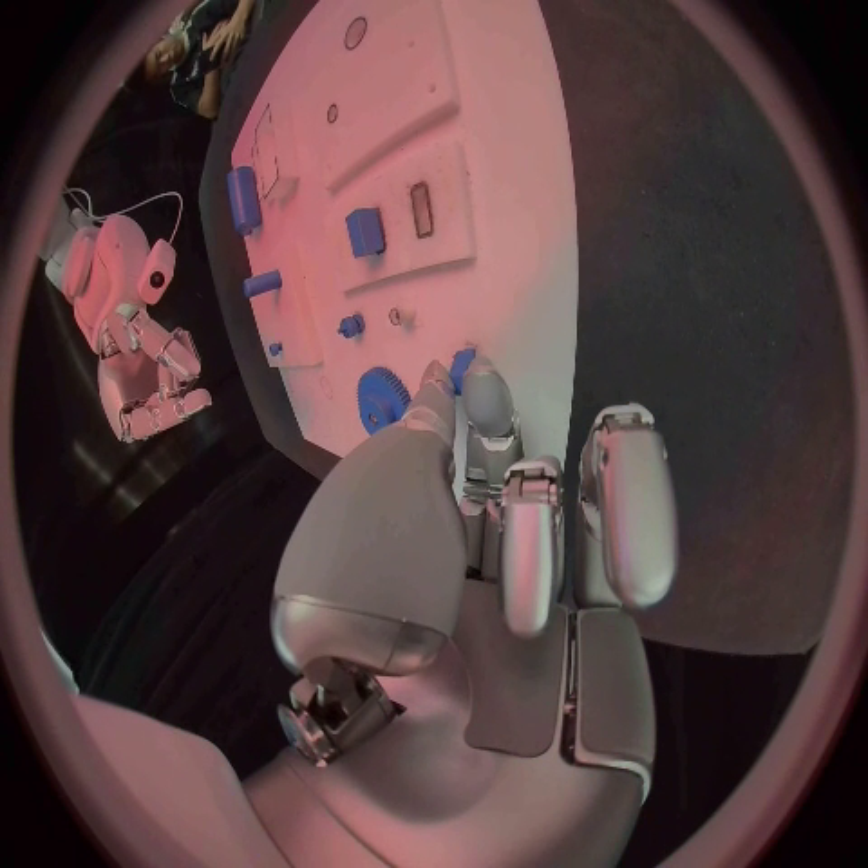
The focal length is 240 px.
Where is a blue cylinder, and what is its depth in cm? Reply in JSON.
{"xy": [270, 281], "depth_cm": 19.1}
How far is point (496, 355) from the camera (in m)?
0.135
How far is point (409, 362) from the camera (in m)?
0.173
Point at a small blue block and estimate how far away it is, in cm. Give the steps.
Pixel: (366, 226)
Opposite edges: (361, 208), (370, 254)
Size in pixels = √((370 - 361)² + (254 - 208)²) = 47 px
Physical size ≈ 2.4 cm
Depth = focal length · physical size / size in pixels = 240 · 2.4 / 47 = 12.3 cm
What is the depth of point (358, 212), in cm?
11.3
